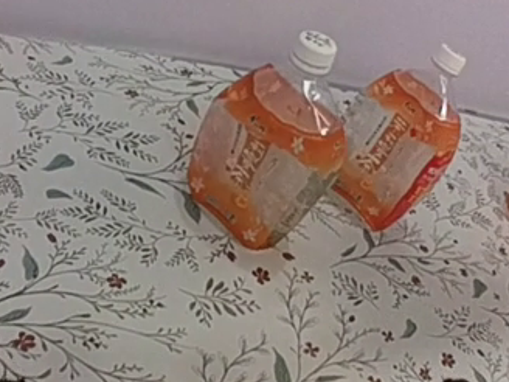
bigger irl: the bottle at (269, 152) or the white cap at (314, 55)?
bottle
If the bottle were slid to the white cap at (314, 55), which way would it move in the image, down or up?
up
